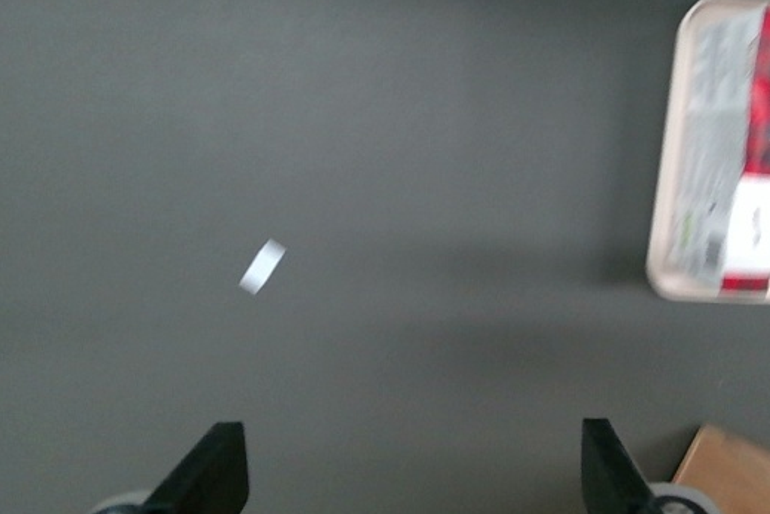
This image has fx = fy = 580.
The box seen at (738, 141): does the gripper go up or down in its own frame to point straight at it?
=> up
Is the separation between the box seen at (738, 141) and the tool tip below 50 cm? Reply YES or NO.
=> YES
